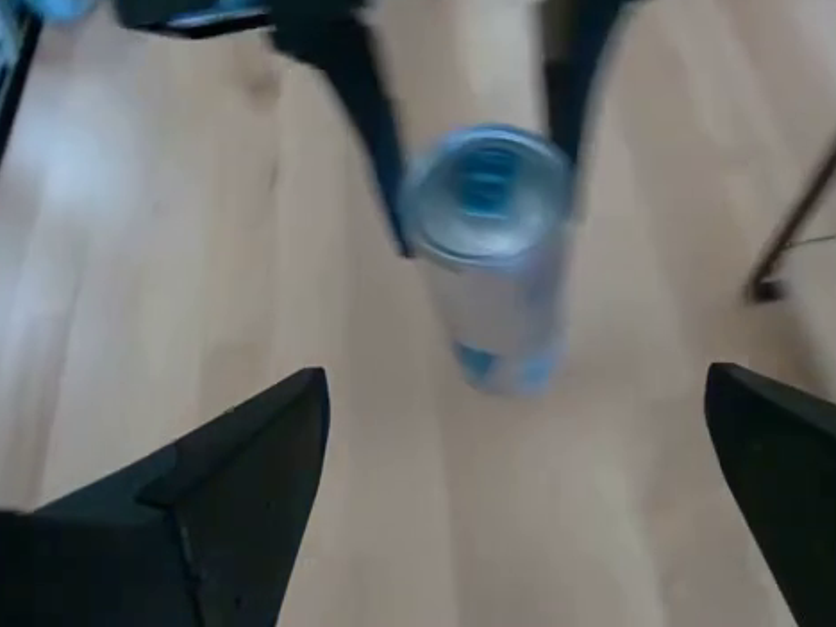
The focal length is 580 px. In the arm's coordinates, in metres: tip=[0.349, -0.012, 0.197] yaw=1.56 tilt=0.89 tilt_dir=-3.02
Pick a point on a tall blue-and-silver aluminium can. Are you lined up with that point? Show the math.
Tall blue-and-silver aluminium can: pixel (488, 188)
Going straight down, the gripper lands at: (548, 546)
Offset right in the image ≈ -0.007 m
Offset up in the image ≈ 0.083 m
Image right, in the arm's axes = (cos(yaw), sin(yaw)) = (cos(1.56), sin(1.56)) = (0.011, 1.000)
Image up, in the arm's axes = (-sin(yaw), cos(yaw)) = (-1.000, 0.011)
Move = offset right × image right + offset up × image up = -0.007 × (0.011, 1.000) + 0.083 × (-1.000, 0.011) = (-0.083, -0.006) m
Target = tip + move = (0.349, -0.012) + (-0.083, -0.006) = (0.266, -0.018) m
Length of the move = √((-0.083)² + (-0.006)²) = 0.083 m
Lined up (within 0.02 m)? 0.083 ≥ 0.02, so no
